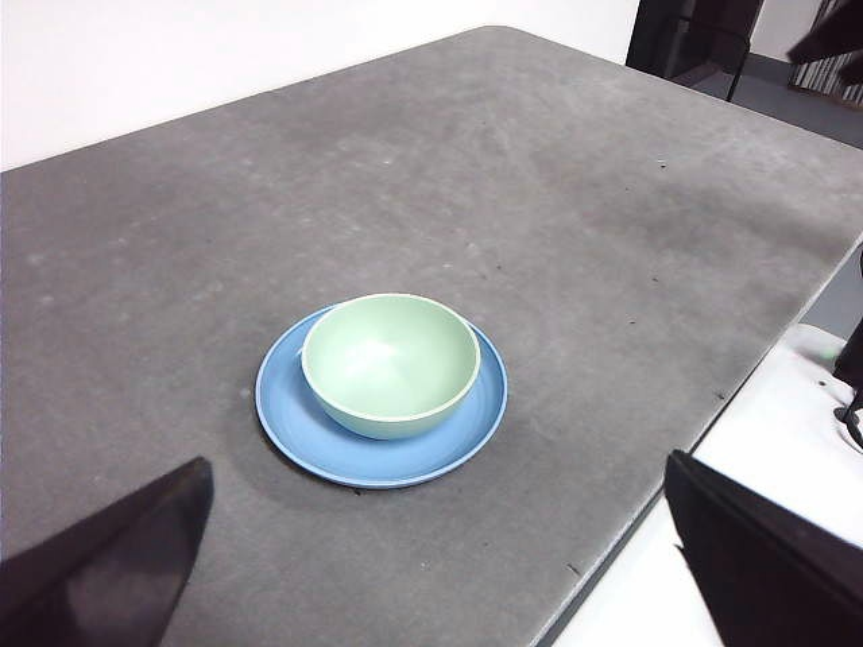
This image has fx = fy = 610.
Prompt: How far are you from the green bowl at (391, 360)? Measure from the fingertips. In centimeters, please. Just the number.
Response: 40.4

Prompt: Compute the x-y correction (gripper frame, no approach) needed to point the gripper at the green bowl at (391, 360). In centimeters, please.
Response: left 4.4, then down 14.2

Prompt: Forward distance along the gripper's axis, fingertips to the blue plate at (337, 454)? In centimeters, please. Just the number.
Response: 29.1

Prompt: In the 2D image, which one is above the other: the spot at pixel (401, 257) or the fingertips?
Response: the spot at pixel (401, 257)

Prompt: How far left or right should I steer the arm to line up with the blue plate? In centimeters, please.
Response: left 7.9

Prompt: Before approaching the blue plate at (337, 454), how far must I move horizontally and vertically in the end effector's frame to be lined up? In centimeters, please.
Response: left 7.9, then down 18.2

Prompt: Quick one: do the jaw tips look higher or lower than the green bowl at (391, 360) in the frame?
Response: lower

